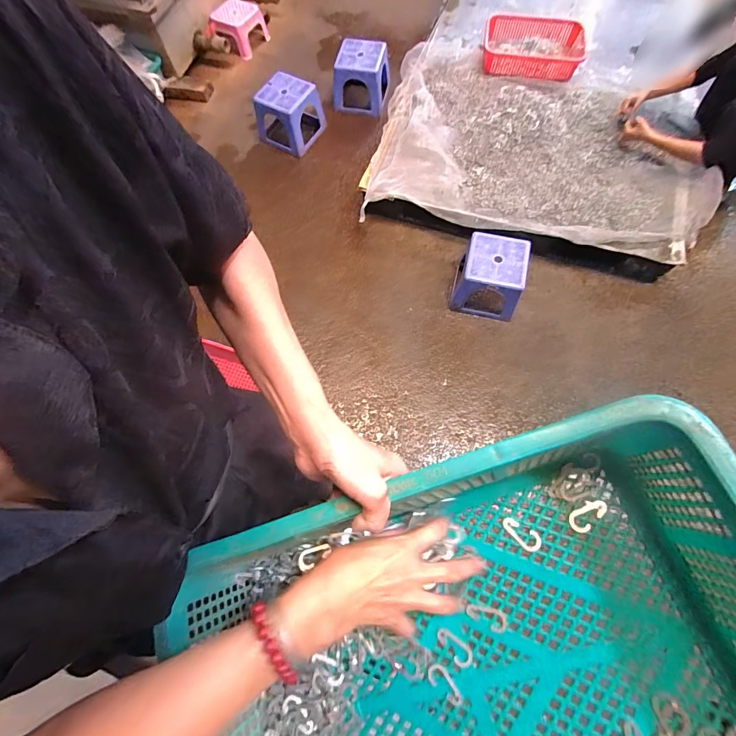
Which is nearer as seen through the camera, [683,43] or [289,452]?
[289,452]

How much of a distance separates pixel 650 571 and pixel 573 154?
6.144ft

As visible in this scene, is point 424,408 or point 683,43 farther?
point 683,43

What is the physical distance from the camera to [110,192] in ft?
0.516

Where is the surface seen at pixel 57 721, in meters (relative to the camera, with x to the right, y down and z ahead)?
(-0.194, 0.221, 0.228)

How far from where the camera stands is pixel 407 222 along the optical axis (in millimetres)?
1637

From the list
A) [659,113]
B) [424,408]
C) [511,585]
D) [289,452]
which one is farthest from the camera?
[659,113]

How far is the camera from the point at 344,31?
2185mm

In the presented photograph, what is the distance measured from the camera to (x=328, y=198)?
1.763 meters

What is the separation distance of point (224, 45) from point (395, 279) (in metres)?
1.676

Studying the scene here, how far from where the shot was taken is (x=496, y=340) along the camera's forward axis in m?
1.450

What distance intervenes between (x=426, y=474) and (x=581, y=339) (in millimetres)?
1406

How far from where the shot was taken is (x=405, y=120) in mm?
1652

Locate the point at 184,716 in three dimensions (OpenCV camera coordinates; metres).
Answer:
(-0.116, 0.219, 0.230)

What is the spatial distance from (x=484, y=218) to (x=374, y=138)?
75.3 centimetres

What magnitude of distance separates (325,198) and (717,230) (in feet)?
5.953

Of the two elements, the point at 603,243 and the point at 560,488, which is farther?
the point at 603,243

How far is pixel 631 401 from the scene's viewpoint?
0.878 feet

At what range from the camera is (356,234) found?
1.633 m

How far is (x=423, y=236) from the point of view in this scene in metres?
1.605

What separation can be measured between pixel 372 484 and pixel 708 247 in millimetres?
2105

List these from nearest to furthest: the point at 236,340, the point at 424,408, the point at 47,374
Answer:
1. the point at 47,374
2. the point at 236,340
3. the point at 424,408

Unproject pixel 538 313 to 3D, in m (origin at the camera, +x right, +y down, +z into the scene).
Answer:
(0.691, -0.219, 1.478)
